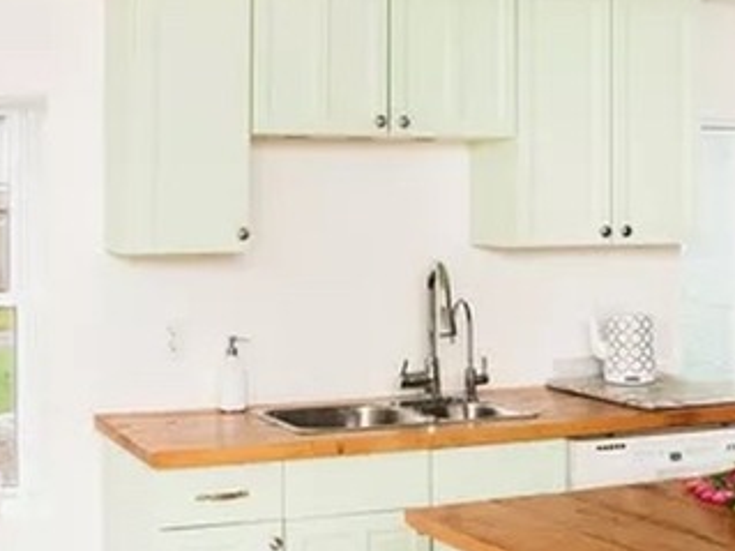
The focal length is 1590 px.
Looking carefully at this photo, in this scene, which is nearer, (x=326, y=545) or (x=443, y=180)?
(x=326, y=545)

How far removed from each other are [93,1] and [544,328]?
1737 millimetres

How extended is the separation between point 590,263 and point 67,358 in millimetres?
1730

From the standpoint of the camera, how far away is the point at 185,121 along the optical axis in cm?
441

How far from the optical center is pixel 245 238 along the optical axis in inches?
177

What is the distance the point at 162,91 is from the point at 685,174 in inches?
67.2

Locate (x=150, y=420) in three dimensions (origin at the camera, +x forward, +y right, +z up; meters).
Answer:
(4.51, -0.61, -0.41)

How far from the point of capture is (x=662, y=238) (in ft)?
16.5

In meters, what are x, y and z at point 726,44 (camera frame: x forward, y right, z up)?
(5.44, 1.24, 0.79)

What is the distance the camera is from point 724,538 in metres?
2.93

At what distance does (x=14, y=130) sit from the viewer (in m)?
4.75

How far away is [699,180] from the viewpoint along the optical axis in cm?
509

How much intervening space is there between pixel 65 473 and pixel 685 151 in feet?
7.07

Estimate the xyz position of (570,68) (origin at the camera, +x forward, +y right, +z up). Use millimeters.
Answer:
(4871, 622, 634)

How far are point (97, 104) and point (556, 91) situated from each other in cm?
136

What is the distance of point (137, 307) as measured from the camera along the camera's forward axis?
466 centimetres

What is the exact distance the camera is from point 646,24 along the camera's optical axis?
4.96 metres

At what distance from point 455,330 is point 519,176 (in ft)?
1.79

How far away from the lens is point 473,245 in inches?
199

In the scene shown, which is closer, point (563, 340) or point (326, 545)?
point (326, 545)

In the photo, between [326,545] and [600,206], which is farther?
[600,206]
